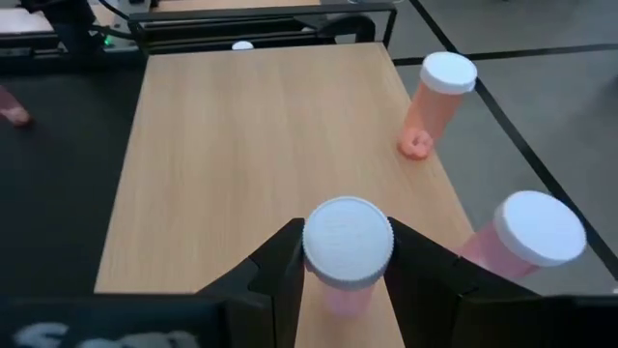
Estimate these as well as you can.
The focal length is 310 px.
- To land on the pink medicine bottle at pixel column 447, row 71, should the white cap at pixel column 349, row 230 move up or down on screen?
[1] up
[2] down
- 1
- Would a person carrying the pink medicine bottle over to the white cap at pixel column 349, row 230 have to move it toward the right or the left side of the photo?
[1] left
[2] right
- 1
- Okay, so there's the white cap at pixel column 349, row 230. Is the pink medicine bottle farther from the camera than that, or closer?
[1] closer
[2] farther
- 2
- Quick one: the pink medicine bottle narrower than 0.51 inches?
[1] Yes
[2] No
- 2
